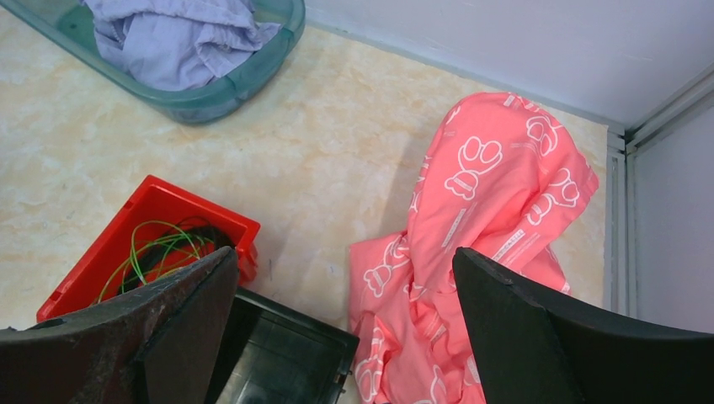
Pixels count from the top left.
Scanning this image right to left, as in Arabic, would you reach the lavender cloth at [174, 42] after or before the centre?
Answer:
after
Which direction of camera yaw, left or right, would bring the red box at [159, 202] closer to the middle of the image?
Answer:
left
